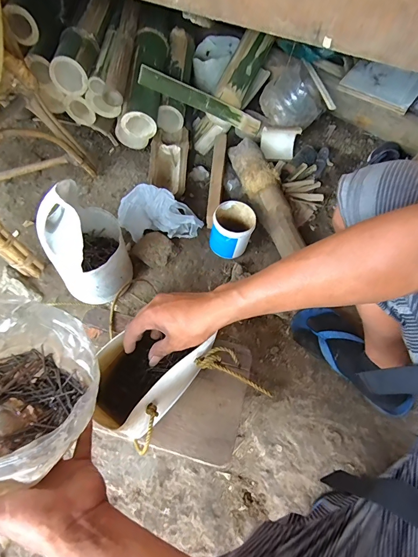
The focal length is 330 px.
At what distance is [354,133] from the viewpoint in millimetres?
1085

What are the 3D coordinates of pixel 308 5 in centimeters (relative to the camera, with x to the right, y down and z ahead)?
(14.7, -40.5, 49.0)

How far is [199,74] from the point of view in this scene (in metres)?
1.072

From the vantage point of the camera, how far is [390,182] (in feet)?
1.195

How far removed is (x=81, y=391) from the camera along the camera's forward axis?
385 mm

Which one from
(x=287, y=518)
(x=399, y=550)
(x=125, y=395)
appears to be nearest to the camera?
(x=399, y=550)

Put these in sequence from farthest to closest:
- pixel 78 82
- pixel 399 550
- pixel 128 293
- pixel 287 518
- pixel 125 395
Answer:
pixel 78 82 > pixel 128 293 > pixel 125 395 > pixel 287 518 > pixel 399 550

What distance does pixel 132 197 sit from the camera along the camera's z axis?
0.784 m

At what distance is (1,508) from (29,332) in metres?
0.182

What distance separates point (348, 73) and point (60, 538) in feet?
4.083

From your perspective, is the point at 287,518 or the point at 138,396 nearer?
the point at 287,518

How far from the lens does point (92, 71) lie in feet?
2.752

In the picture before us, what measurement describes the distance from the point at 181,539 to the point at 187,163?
0.858m

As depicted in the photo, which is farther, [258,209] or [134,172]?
[134,172]

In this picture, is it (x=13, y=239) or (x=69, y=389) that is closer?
(x=69, y=389)

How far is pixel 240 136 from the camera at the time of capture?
40.88 inches

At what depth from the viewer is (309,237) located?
0.883 metres

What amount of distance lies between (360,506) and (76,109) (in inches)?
43.87

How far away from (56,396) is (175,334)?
15.0cm

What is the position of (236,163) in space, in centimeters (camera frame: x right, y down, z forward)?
(7.4, -31.4, 90.6)

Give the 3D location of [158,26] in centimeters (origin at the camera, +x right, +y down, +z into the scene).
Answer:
(-14.8, -74.6, 97.7)

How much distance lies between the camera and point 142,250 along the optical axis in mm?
792

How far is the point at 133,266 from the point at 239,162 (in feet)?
1.324
